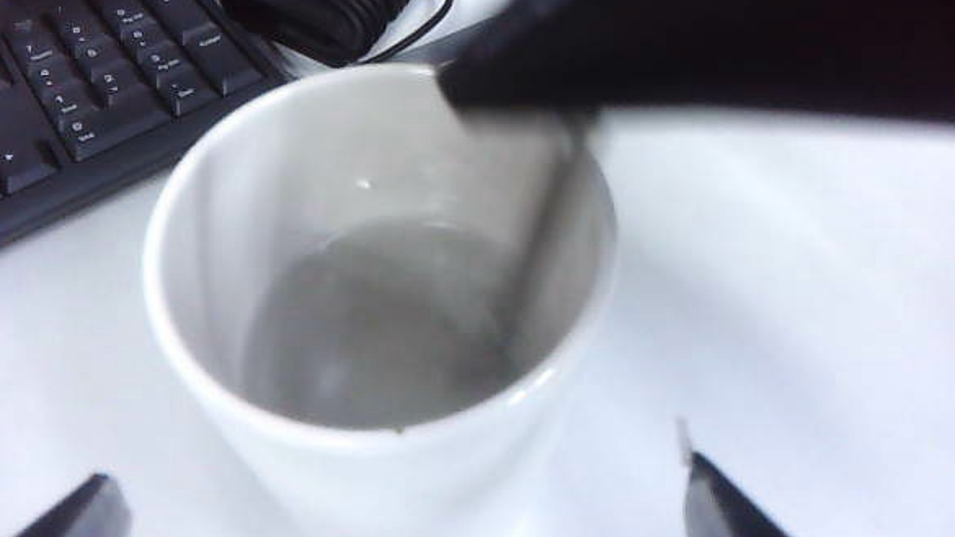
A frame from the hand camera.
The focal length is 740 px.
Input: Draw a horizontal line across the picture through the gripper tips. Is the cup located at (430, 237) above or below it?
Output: above
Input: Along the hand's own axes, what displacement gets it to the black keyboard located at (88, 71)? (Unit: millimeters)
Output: 146 millimeters left; 23 millimeters down; 219 millimeters forward
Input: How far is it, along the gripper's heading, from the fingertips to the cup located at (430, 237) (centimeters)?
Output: 9.3 centimeters
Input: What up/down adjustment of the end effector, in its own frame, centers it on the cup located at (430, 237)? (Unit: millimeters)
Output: 22 millimeters down
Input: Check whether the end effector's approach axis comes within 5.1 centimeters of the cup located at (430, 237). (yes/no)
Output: yes
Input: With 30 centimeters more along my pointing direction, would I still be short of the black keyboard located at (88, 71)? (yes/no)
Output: no
